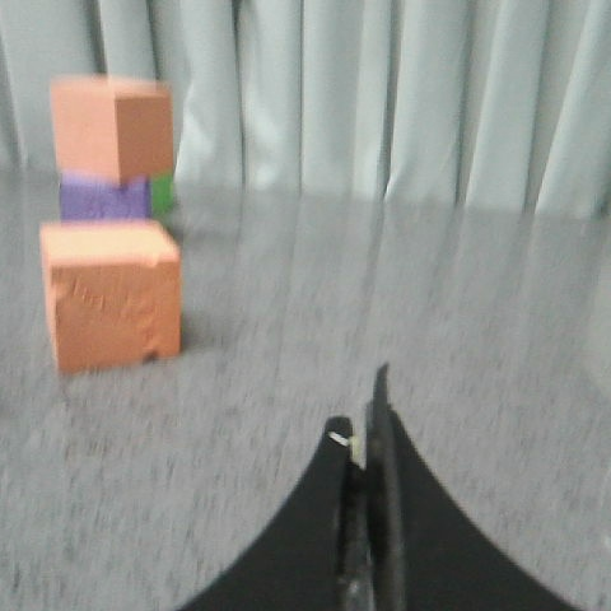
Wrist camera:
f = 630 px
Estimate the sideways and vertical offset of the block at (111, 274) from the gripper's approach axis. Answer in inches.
Move the gripper 5.0 in to the left and 1.3 in down.
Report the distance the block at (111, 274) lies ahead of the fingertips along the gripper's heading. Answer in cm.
About 20.5 cm along the axis.
